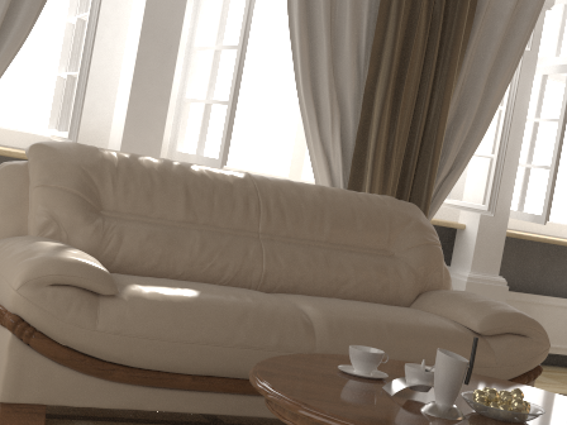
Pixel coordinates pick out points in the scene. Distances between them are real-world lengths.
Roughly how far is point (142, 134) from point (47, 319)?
2021 mm

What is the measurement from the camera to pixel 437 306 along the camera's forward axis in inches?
179

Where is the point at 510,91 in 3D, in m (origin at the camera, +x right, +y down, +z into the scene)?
(1.24, -0.66, 6.05)

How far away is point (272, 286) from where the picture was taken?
4.42m

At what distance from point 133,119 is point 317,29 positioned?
38.2 inches

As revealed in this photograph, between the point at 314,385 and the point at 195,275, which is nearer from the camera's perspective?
the point at 314,385

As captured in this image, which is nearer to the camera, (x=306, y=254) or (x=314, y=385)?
(x=314, y=385)

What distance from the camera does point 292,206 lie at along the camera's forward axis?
455 cm

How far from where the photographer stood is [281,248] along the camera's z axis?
444cm

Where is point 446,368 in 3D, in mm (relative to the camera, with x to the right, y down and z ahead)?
(414, 398, 2845)

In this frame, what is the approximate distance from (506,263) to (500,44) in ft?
5.34

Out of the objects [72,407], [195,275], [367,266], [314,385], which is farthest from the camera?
[367,266]

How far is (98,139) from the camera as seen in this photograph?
5667mm

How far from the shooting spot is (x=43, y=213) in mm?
4040

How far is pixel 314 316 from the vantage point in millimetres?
3975

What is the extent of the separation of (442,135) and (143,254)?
1982mm

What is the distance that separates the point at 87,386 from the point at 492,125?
11.1 ft

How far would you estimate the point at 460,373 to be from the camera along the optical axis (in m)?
2.85

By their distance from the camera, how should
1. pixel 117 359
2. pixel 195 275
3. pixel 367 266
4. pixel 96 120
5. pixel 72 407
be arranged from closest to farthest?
pixel 117 359
pixel 72 407
pixel 195 275
pixel 367 266
pixel 96 120

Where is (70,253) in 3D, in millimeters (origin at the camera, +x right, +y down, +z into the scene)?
(-681, 131, 3631)

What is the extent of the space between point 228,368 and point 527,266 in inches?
140

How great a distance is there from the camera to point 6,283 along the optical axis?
3.54m

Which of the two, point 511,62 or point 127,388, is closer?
point 127,388
